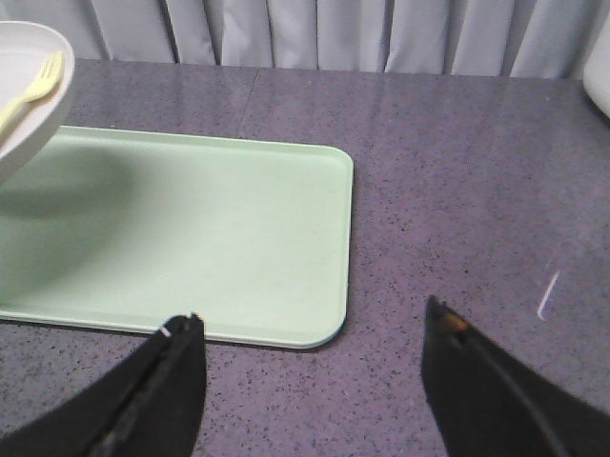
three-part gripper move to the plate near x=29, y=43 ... left 24 cm, up 7 cm and forward 34 cm
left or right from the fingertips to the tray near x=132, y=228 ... left
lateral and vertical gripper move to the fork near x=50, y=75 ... left 21 cm and up 4 cm
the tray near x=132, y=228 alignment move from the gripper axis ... left 16 cm and down 9 cm
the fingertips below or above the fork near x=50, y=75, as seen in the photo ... below
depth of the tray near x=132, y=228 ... 43 cm
